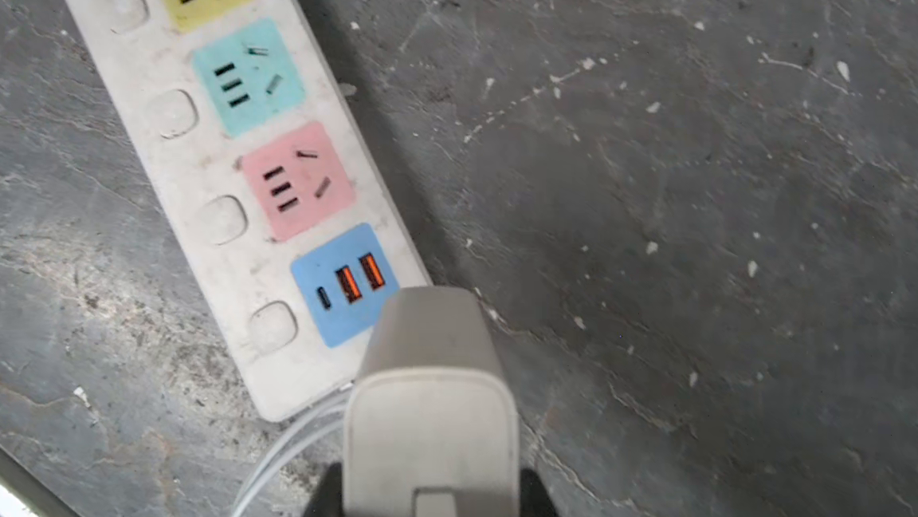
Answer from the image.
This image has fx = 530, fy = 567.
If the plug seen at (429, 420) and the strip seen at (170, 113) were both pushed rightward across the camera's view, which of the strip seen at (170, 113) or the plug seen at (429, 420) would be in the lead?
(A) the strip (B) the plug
B
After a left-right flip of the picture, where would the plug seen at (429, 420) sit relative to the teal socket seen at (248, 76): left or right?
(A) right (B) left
B
